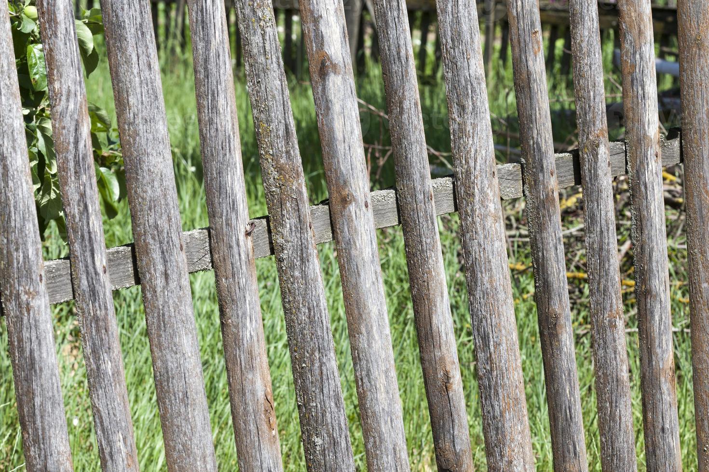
Along the viewing direction, how far away is the weathered gray wood plank at (378, 207)? Tell me briefly.
=> I'd say 1.86 metres.
Along the viewing direction, how far away is the green leaf at (86, 47)? Tell me briefly.
=> I'd say 1.81 metres.
Along the viewing direction, how far away is point (88, 196)? Tell me briefly.
=> I'd say 1.60 metres.
Along the viewing direction, how far away is point (47, 286)? Tell me briefly.
=> I'd say 1.61 metres.
Along the viewing direction, how far away is point (129, 49)? Tell me briefly.
=> I'd say 1.61 metres.
Along the viewing direction, how far away is point (541, 208)? Tell me briefly.
=> I'd say 1.98 metres.
